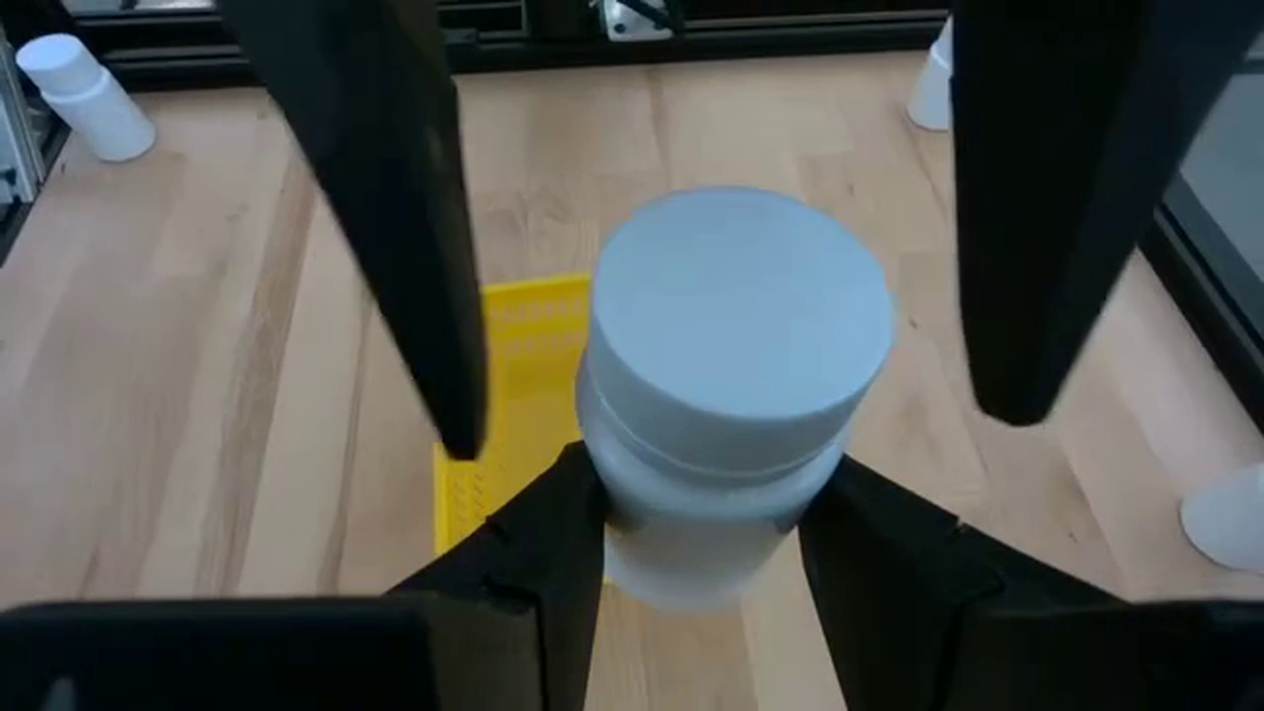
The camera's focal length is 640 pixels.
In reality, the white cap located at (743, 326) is 3 cm wide.
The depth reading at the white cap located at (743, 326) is 7 cm.
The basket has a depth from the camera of 33 cm.
